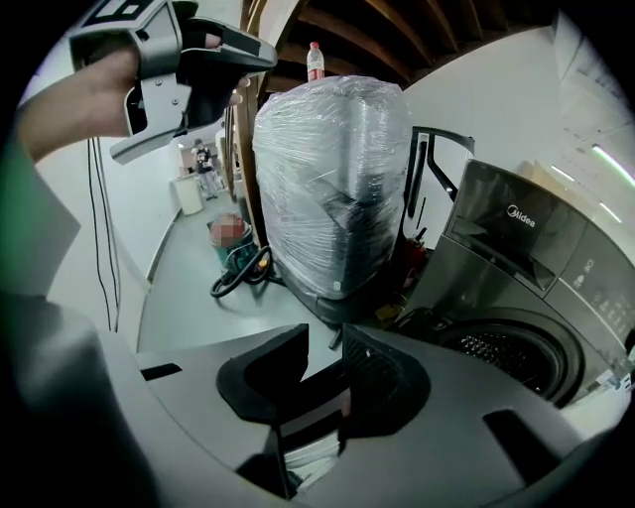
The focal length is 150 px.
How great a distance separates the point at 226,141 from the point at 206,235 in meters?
1.465

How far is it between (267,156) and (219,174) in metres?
3.286

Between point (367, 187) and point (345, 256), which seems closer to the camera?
point (367, 187)

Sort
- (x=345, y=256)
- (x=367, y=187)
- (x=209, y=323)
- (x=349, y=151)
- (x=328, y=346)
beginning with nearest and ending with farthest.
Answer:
1. (x=349, y=151)
2. (x=367, y=187)
3. (x=345, y=256)
4. (x=328, y=346)
5. (x=209, y=323)

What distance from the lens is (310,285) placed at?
2.293 ft

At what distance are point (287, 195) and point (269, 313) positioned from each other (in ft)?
2.302

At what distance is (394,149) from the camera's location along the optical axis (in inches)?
16.23

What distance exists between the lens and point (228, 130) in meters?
1.457

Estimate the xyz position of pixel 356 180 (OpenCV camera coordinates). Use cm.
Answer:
(10.1, -21.6, 41.3)

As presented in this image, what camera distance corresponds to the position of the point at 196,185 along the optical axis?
2.188 m

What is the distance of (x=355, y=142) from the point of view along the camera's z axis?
1.167ft

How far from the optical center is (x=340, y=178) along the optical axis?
417 mm

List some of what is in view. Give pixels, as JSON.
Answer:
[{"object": "dark control panel", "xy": [526, 249]}, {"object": "red cap", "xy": [315, 46]}]

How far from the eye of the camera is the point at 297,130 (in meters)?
0.398

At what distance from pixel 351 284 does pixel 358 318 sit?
1.033 ft

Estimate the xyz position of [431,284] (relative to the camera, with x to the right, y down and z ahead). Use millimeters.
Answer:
(230, 66, 275)

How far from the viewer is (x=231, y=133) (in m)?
1.453

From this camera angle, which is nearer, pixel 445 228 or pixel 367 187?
pixel 445 228
